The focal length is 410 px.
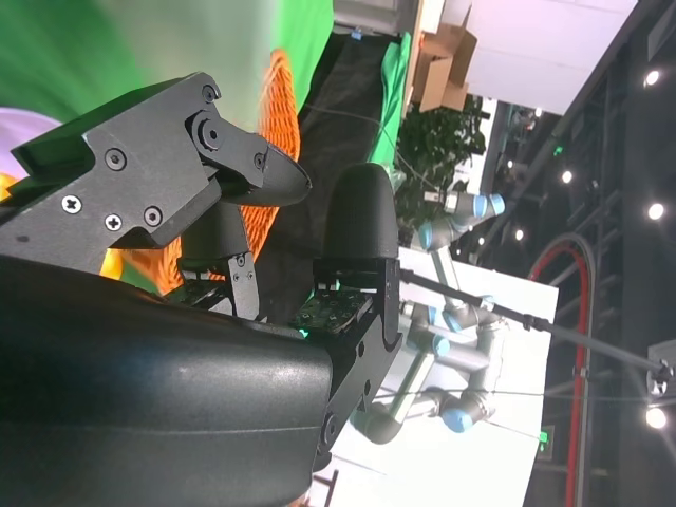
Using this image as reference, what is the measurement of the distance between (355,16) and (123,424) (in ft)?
7.339

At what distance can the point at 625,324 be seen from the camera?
3.185 meters

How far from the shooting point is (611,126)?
3863mm

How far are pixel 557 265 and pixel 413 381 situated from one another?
12.303 feet

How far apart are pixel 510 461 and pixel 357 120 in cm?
155.3

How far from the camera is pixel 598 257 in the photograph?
3.569m

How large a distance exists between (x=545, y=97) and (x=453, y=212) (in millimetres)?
1520

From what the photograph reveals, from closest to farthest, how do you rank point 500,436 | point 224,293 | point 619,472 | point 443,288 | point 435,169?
point 224,293, point 443,288, point 500,436, point 619,472, point 435,169

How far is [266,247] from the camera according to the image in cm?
104.0

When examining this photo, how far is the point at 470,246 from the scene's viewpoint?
16.115ft

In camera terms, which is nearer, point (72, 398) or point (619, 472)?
point (72, 398)

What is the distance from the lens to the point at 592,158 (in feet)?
13.902

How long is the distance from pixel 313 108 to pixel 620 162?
370.2cm

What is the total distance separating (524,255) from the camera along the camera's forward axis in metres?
4.873

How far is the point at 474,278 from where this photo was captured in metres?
2.262

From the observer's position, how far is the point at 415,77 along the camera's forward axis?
82.33 inches

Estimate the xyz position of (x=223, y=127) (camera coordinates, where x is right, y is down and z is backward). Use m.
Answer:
(-0.035, -0.036, -0.118)

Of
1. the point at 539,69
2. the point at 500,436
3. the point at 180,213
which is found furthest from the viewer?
the point at 539,69

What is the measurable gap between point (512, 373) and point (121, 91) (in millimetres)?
1958

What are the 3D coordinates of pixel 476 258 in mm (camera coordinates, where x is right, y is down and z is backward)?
(1588, 65, -4909)

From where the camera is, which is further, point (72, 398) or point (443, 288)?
point (443, 288)

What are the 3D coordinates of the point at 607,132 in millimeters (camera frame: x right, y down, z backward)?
(2520, -1151, -3878)

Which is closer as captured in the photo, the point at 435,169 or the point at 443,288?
the point at 443,288
